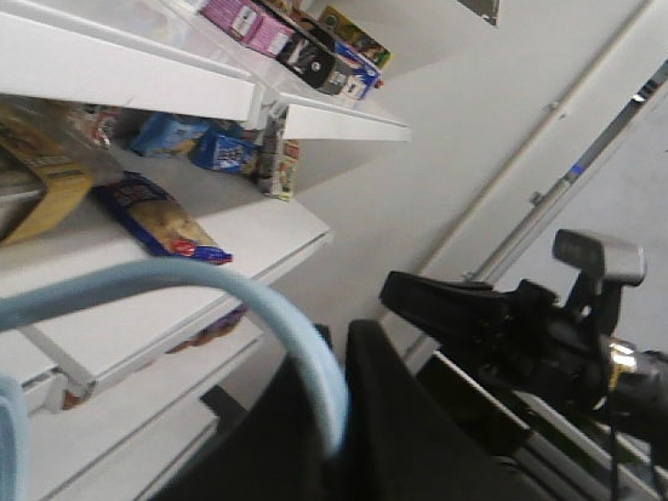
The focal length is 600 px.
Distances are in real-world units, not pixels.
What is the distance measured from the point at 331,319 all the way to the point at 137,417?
27.03 inches

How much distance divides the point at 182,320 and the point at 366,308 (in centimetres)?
87.8

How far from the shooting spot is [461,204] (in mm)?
1425

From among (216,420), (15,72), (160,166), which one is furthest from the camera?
(216,420)

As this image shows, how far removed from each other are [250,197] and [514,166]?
0.614 meters

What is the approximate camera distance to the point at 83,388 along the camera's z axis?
1.825ft

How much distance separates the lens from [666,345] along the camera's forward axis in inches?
41.84

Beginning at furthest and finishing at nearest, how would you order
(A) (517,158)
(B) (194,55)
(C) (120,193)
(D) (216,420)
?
(D) (216,420) → (A) (517,158) → (C) (120,193) → (B) (194,55)

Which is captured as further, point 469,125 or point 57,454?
point 469,125

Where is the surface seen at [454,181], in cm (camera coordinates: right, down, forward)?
(28.7, -16.5, 141.9)

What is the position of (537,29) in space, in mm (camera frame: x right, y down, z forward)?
(455, -493, 1310)

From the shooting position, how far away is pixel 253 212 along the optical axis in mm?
1126

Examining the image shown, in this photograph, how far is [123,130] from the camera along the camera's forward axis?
3.305ft

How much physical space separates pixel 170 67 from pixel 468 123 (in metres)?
1.154

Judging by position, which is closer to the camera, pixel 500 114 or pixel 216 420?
pixel 500 114

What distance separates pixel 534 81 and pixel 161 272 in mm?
1369

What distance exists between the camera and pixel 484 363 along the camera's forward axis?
0.388 meters

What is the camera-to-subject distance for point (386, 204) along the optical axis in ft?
4.826

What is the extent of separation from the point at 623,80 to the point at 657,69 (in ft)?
0.222

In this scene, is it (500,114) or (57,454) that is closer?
(57,454)

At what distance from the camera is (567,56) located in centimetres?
130.6

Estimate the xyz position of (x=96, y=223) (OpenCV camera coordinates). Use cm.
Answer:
(-29.2, -3.3, 74.4)

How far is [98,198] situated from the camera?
787 mm
